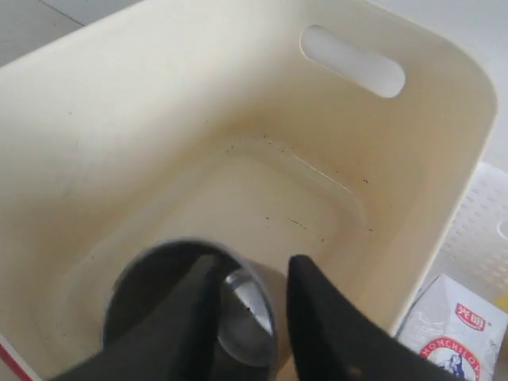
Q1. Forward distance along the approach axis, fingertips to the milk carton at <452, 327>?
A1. Still 7.0 cm.

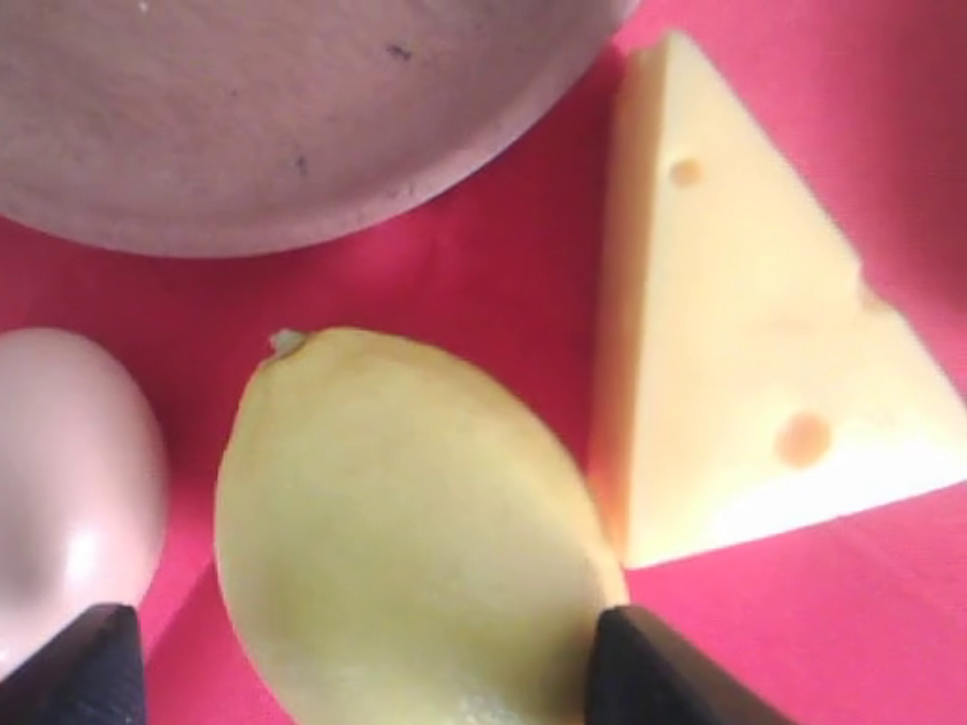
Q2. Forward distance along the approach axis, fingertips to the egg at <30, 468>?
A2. Still 2.4 cm.

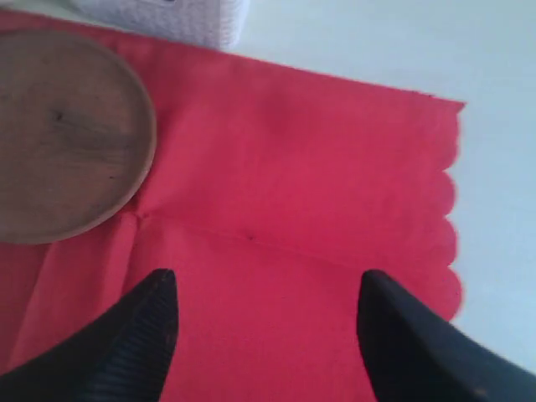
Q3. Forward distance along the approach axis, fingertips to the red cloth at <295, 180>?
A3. Still 17.2 cm.

